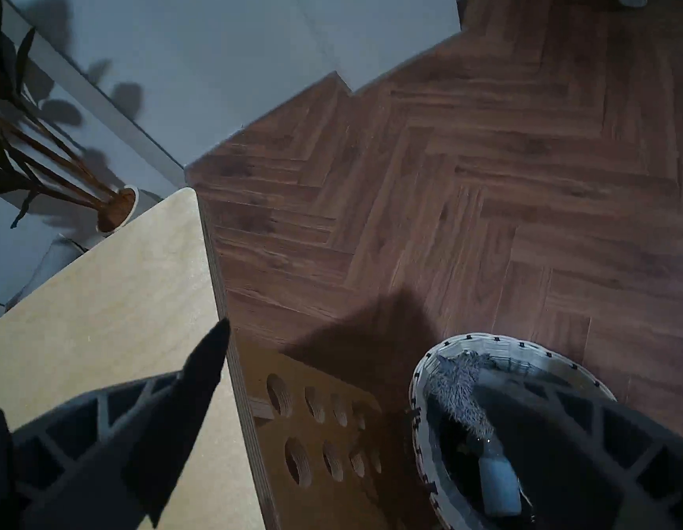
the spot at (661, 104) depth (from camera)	979 millimetres
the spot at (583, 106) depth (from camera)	1073 millimetres
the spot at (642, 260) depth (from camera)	845 millimetres
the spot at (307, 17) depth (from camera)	1335 millimetres
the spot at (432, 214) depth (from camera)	1103 millimetres
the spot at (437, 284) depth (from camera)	1005 millimetres
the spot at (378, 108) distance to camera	1378 millimetres
